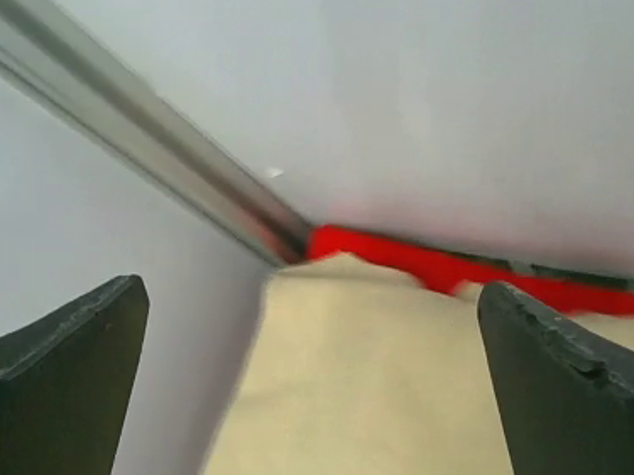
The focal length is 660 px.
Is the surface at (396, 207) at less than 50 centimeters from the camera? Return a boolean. true
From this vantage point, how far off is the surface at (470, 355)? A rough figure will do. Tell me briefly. 31 centimeters, roughly.
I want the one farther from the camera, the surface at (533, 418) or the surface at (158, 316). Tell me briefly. The surface at (158, 316) is further.
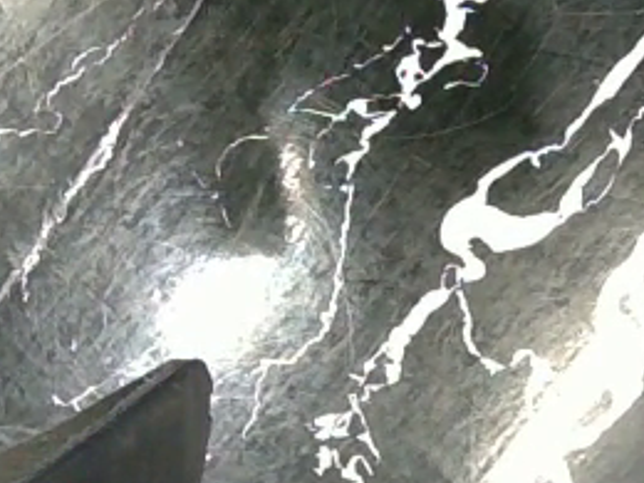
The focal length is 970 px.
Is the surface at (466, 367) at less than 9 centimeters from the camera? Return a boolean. false
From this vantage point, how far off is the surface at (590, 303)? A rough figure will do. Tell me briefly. 22 centimeters, roughly.
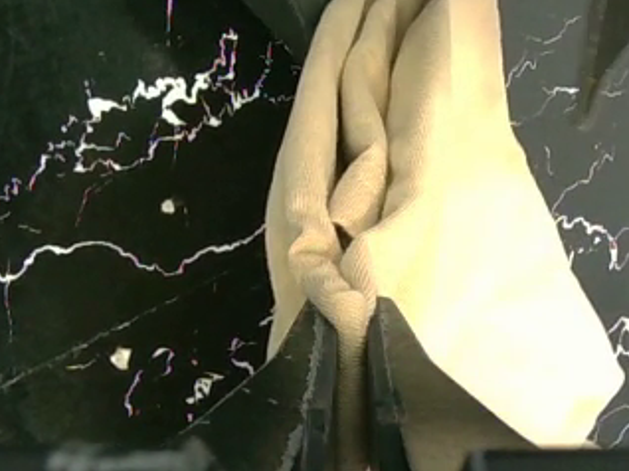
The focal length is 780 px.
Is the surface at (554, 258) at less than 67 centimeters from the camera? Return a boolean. true
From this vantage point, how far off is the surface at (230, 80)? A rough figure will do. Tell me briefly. 26 centimeters, roughly.
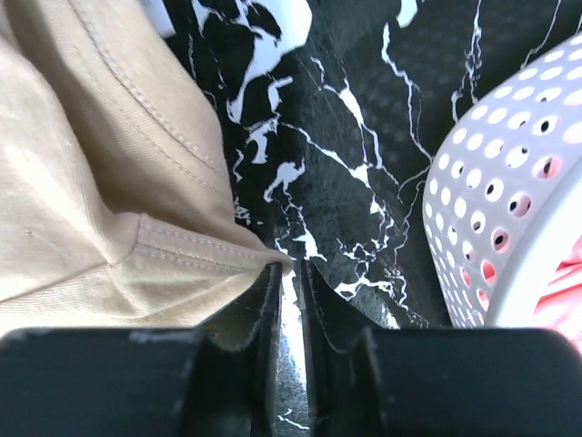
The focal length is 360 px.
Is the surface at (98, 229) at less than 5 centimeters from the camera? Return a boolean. false
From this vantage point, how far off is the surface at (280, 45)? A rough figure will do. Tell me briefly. 13 centimeters, roughly.
